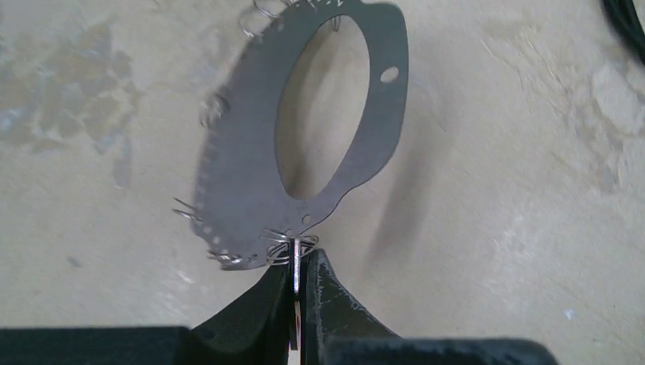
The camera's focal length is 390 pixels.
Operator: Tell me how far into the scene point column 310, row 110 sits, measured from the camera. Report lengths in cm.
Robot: Approx. 24 cm.
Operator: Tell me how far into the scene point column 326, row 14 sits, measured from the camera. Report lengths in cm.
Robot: Approx. 25 cm.
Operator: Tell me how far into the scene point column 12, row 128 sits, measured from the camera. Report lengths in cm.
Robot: Approx. 26 cm.
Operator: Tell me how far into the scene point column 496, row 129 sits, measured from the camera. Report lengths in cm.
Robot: Approx. 23 cm.
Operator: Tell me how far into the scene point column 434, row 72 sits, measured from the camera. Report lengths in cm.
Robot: Approx. 24 cm.
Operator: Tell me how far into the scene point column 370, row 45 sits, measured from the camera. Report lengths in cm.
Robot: Approx. 23 cm.
